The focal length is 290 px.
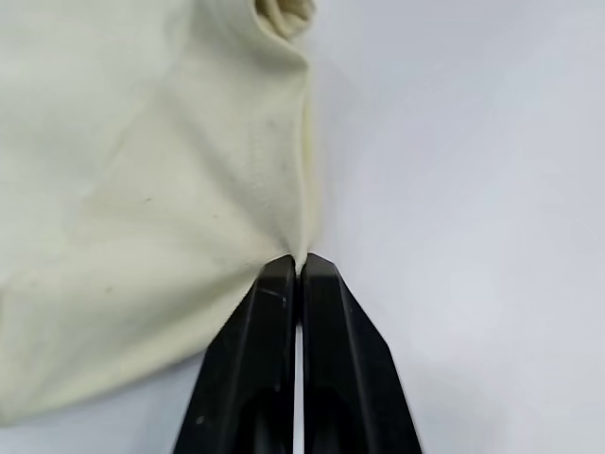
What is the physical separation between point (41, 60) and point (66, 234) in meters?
0.091

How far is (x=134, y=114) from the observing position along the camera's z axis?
131mm

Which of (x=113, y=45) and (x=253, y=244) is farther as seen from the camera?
(x=113, y=45)

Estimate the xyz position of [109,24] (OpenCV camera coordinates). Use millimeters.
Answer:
(-94, -106, 137)

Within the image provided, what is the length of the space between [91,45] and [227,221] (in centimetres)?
12.1

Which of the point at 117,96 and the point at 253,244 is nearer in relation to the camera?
the point at 253,244

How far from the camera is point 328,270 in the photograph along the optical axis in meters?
0.077

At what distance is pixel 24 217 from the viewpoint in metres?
0.133

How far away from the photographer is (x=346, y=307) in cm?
6.6

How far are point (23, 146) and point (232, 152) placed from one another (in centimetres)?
11.3

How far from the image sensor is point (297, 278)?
8.1 cm

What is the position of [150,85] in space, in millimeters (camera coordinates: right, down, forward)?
(-68, -71, 130)

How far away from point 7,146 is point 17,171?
1.5 centimetres

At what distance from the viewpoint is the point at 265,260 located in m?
0.097

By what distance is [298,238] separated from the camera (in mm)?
93

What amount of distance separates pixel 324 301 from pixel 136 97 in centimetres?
13.1

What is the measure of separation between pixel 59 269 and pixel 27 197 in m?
0.041

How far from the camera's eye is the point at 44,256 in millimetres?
129

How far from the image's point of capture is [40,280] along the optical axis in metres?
0.125

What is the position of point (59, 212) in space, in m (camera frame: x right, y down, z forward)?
(-0.112, -0.014, 0.133)

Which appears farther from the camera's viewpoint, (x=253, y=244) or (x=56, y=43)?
(x=56, y=43)
